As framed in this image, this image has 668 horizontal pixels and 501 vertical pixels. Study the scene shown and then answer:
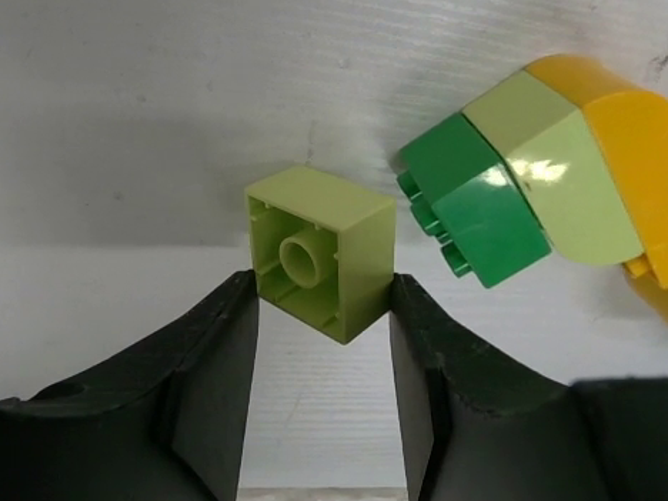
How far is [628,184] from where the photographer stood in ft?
0.418

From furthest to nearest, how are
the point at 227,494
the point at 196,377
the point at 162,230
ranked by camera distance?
the point at 162,230 > the point at 227,494 > the point at 196,377

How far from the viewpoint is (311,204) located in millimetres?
129

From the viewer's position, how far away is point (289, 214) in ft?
0.456

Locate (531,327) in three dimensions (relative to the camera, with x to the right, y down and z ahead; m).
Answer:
(0.068, 0.027, 0.193)

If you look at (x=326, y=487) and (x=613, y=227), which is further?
(x=326, y=487)

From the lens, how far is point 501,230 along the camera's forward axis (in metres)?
0.131

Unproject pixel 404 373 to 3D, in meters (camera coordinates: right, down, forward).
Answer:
(0.014, 0.024, 0.110)

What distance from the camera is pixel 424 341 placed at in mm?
95

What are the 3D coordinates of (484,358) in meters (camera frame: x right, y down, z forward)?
(0.024, 0.017, 0.088)

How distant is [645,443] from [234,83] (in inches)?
4.92

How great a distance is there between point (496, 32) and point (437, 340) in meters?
0.084

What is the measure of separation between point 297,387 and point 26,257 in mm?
95

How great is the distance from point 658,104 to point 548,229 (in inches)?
1.41

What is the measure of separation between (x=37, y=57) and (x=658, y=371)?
9.09 inches

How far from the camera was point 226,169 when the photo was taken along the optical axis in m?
0.149

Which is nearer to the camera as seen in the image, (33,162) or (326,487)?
(33,162)

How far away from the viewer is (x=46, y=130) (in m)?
0.139

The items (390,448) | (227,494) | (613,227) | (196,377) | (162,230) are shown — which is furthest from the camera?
(390,448)

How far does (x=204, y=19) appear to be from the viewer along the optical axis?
128mm

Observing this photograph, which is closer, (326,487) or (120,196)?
(120,196)

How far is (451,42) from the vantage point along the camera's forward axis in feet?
0.449

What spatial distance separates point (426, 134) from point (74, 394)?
0.104 m
